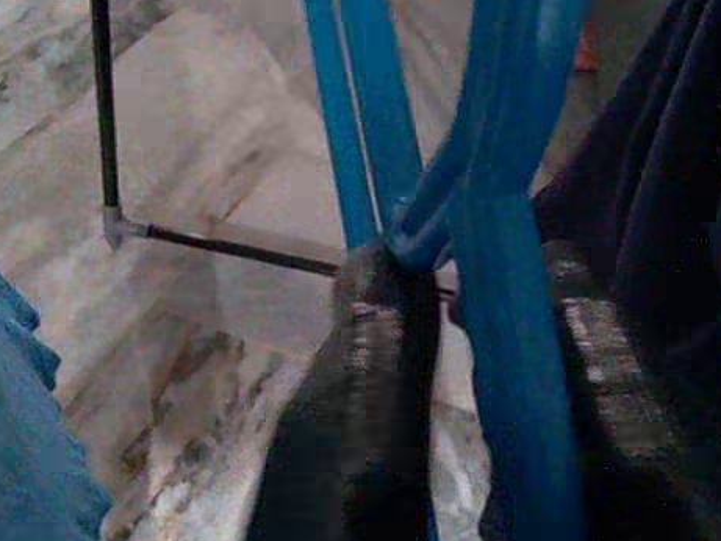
From where the camera is, is the spot at <560, 368> the more distant one compared to the spot at <296, 238>? Return JSON.
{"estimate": false}
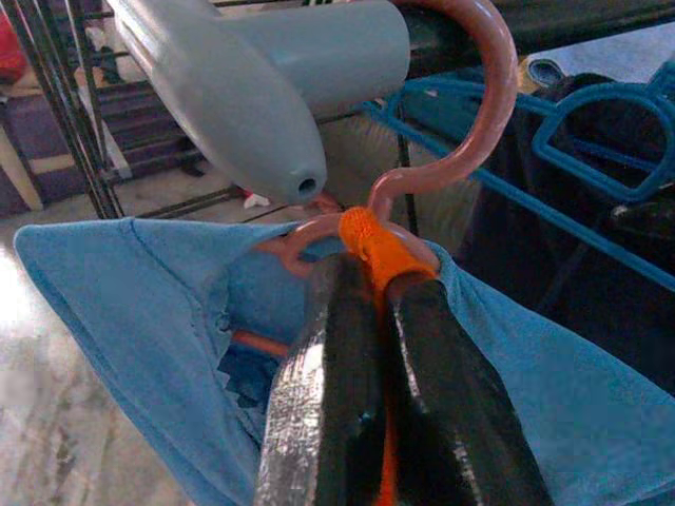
From where the camera is, is the spot at <214, 290> the more distant one compared to the spot at <417, 332>? Return JSON.
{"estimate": true}
